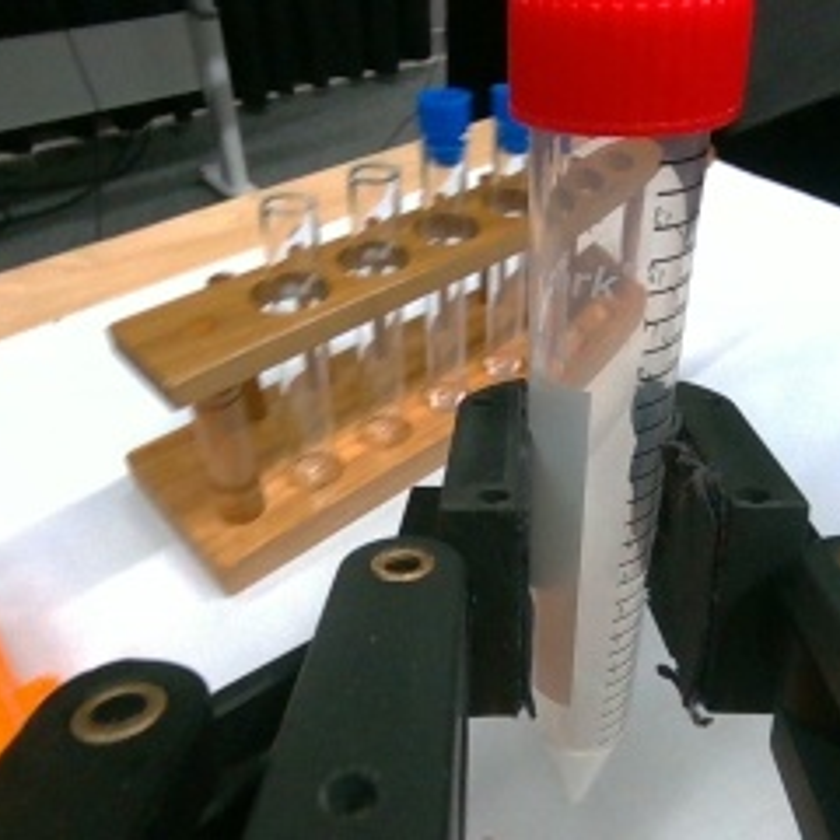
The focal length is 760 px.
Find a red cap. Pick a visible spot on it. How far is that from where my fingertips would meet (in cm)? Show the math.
Where the fingertips would meet: pixel (583, 472), depth ≈ 11.4 cm
Red cap: pixel (624, 64), depth ≈ 5.8 cm
Ahead = object depth − fingertip depth = 5.8 − 11.4 = -5.6 cm
Right of the fingertips ≈ -0.1 cm
Down from the fingertips ≈ -3.5 cm
Straight-line distance = √(ahead² + right² + down²) = √((-5.6)² + (-0.1)² + (-3.5)²) = 6.6 cm
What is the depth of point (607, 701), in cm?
9.7
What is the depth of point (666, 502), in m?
0.082
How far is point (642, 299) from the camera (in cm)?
6.5
